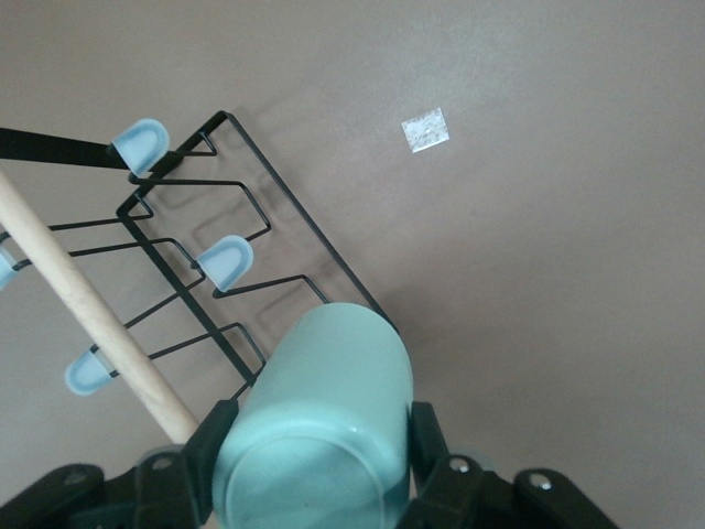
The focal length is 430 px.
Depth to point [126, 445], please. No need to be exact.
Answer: ~41 cm
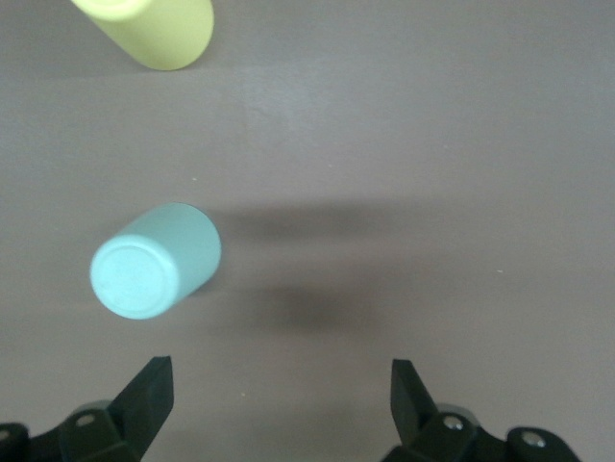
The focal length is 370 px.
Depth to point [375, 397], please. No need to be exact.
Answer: ~34 cm
